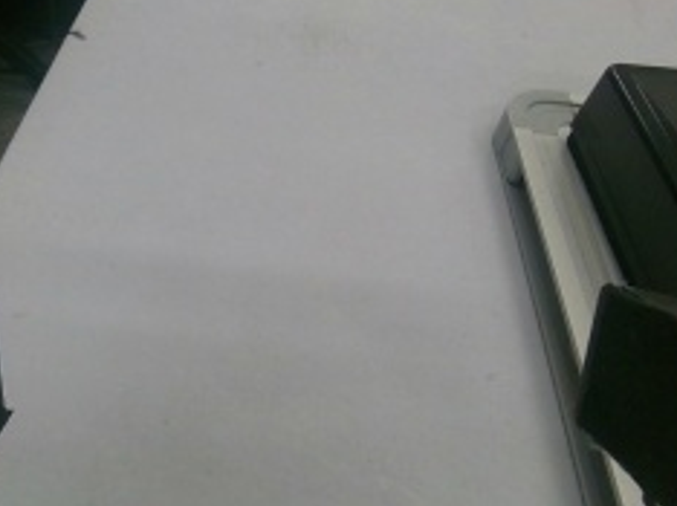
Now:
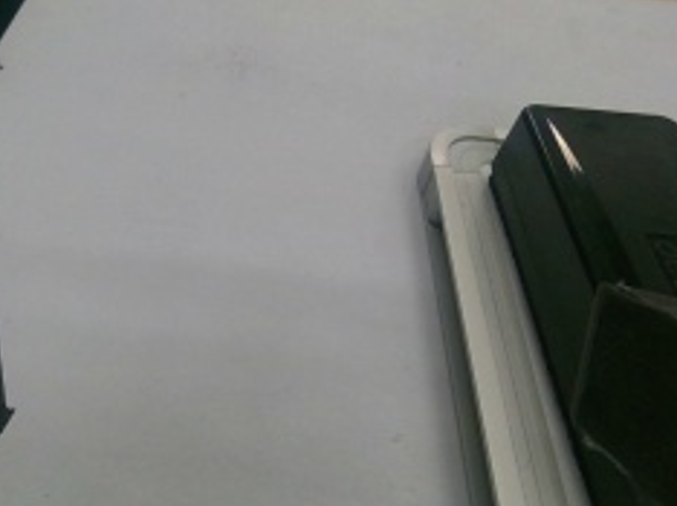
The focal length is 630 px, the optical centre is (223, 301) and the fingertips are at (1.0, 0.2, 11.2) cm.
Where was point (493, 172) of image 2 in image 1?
[572, 132]
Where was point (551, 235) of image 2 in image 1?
[641, 185]
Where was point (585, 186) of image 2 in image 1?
[676, 137]
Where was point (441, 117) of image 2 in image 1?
[513, 85]
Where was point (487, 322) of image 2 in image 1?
[577, 271]
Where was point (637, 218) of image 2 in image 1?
out of view
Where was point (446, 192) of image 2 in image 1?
[527, 151]
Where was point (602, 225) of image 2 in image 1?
out of view
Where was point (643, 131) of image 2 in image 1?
out of view
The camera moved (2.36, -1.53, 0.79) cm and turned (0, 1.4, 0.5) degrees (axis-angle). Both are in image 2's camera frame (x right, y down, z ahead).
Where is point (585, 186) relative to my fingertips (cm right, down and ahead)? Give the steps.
Same point in image 1: (676, 137)
Lens distortion: small
With the camera's turn undone = (676, 137) rotated by (0, -1.4, -0.5) degrees = (652, 136)
Parallax in x = 652 - 585 = 67 px
Pixels from centre = 652 - 223 = 429 px
Depth = (focal length * move right - pixels from centre * move ahead) / parallax = (630 * 2.36 - 429 * 0.79) / 67 = (1486.8 - 338.91) / 67 = 1147.89 / 67 = 17.1 cm
Right of the camera = (x - centre x) * depth / focal length = (585 - 223) * 17.1 / 630 = 9.8 cm
Down from the camera = (y - centre y) * depth / focal length = (186 - 301) * 17.1 / 630 = -3.1 cm
From the fingertips = (right, down, depth) - fingertips = (9.8, -3.1, 17.1) - (1.0, 0.2, 11.2) = (8.8, -3.3, 5.9) cm
Between the fingers? no
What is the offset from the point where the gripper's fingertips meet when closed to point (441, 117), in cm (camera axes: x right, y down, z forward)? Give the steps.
Same point in image 1: (513, 85)
Lens distortion: small
With the camera's turn undone = (513, 85) rotated by (0, -1.4, -0.5) degrees = (493, 85)
Parallax in x = 493 - 441 = 52 px
Pixels from centre = 493 - 223 = 270 px
Depth = (focal length * move right - pixels from centre * move ahead) / parallax = (630 * 2.36 - 270 * 0.79) / 52 = (1486.8 - 213.3) / 52 = 1273.5 / 52 = 24.5 cm
Right of the camera = (x - centre x) * depth / focal length = (441 - 223) * 24.5 / 630 = 8.5 cm
Down from the camera = (y - centre y) * depth / focal length = (117 - 301) * 24.5 / 630 = -7.2 cm
From the fingertips = (right, down, depth) - fingertips = (8.5, -7.2, 24.5) - (1.0, 0.2, 11.2) = (7.5, -7.4, 13.3) cm
Between the fingers? no
